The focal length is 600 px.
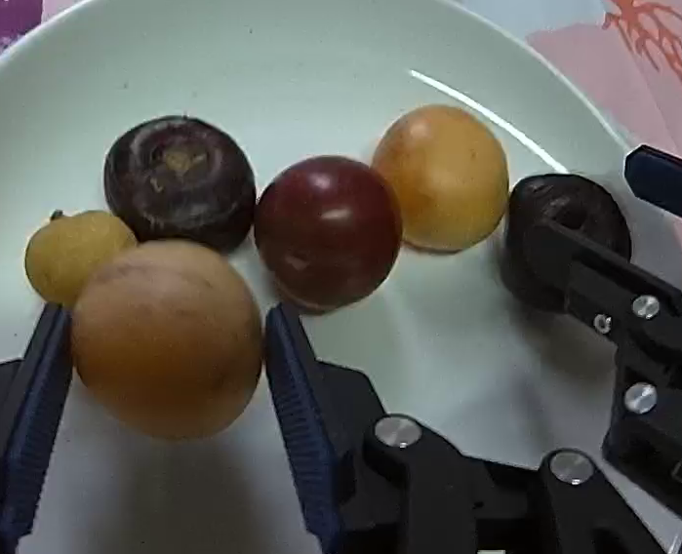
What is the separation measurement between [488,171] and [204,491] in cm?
12.1

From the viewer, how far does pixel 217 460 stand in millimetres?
151

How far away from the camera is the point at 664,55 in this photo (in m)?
0.300

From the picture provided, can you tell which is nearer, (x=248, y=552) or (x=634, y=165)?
(x=248, y=552)

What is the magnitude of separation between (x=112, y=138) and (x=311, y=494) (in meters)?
0.126

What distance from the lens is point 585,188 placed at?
0.194 m

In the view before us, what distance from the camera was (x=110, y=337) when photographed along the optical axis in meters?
0.099

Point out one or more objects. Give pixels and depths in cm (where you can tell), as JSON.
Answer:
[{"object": "red fruit", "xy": [328, 244], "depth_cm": 14.9}, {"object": "tan round fruit", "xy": [167, 341], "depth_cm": 9.9}, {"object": "small yellow fruit", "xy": [74, 263]}, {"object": "orange-yellow fruit", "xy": [440, 190], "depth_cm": 17.4}, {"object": "dark purple fruit", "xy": [179, 185], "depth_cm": 15.0}, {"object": "white plate", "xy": [264, 34], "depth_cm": 19.0}]

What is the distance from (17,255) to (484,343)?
14.4 cm

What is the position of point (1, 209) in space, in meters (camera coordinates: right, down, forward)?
(-0.089, -0.016, 0.139)

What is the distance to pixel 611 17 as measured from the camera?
29.5 cm

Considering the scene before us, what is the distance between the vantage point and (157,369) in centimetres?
9.9

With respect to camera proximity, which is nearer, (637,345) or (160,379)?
(160,379)

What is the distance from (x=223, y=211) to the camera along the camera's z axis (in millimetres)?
153

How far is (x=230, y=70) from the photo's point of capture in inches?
7.31

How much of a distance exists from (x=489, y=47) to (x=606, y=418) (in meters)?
0.141

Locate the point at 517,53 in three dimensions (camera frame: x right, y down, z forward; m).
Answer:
(0.072, -0.081, 0.214)

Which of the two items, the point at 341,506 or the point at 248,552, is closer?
the point at 341,506
